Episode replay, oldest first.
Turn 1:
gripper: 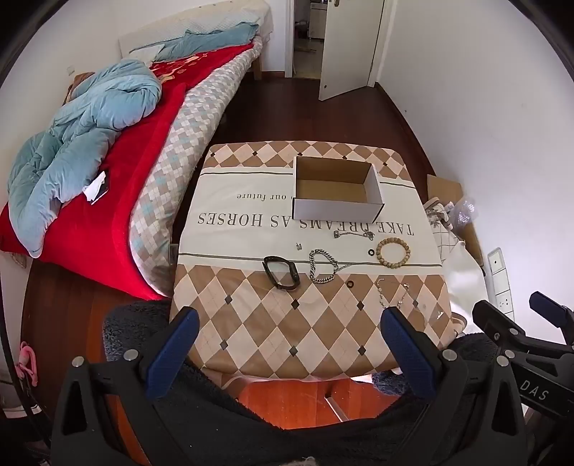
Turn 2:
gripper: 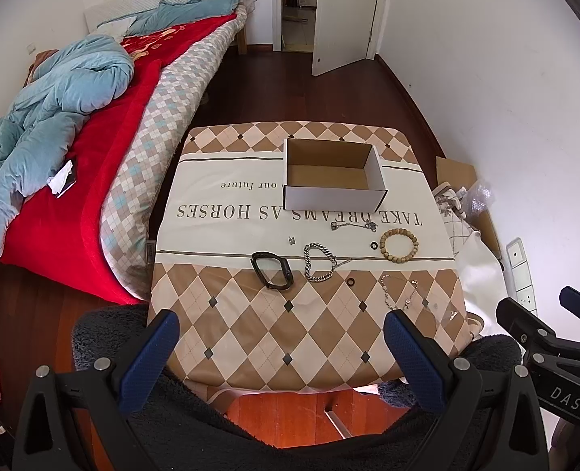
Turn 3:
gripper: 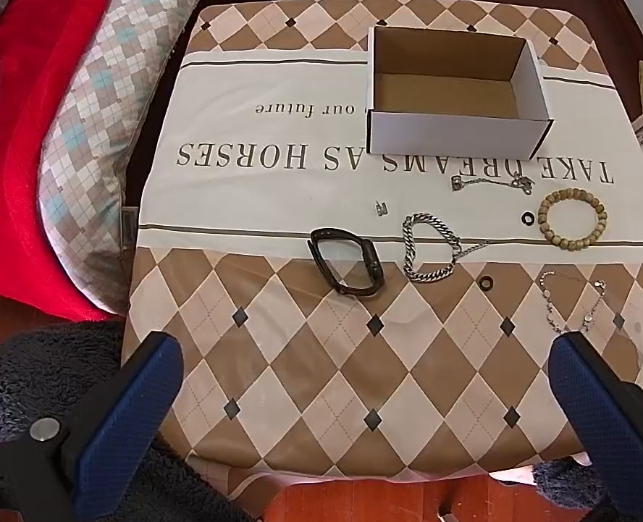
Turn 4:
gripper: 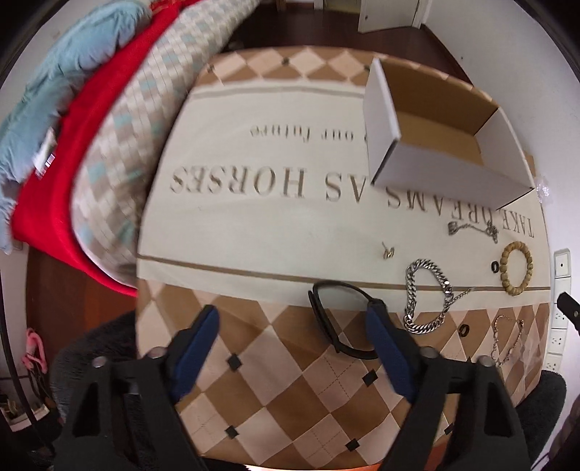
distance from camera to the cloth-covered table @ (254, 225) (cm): 19.6
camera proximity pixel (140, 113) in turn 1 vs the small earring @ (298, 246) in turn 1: small earring @ (298, 246) in turn 1
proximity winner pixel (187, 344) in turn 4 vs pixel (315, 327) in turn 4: pixel (187, 344) in turn 4
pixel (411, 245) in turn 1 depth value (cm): 43.8
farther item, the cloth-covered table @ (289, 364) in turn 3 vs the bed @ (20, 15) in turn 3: bed
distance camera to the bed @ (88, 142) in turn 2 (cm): 48.3
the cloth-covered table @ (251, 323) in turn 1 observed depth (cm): 36.2
